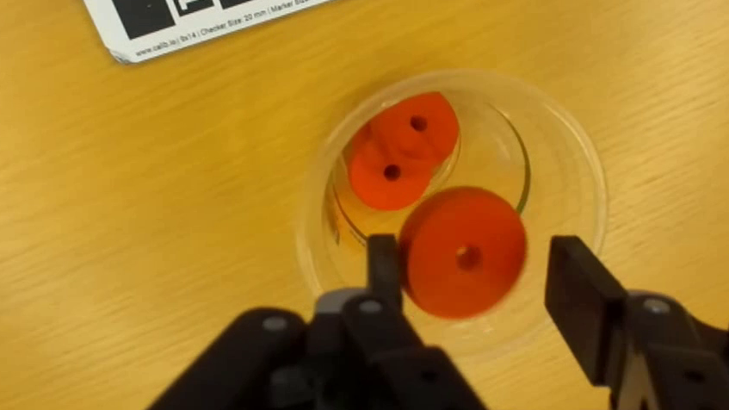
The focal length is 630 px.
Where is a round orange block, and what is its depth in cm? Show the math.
Location: (464, 233)
Edges: (455, 187), (473, 315)
Size in pixels = √((473 − 455)² + (315 − 187)²) = 129 px
Real size ≈ 3.6 cm
Distance = focal length × real size ÷ size in pixels = 630 × 3.6 ÷ 129 = 17.6 cm
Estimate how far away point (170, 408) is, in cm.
9.5
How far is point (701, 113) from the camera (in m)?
0.30
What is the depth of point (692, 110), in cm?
30.2
